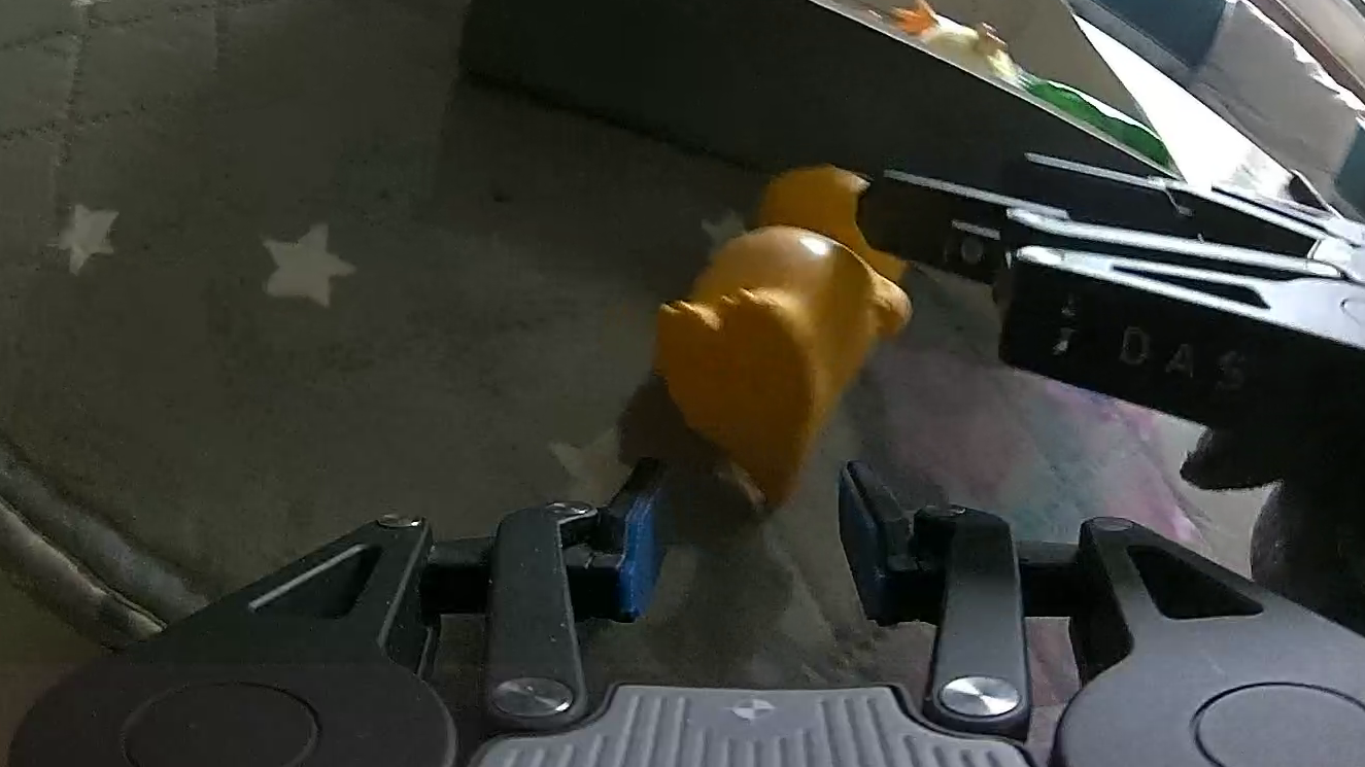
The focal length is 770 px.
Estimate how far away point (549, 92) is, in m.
0.240
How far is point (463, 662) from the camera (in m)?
0.131
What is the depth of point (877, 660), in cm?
16.9
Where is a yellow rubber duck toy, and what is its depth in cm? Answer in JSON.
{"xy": [788, 309], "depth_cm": 15.3}
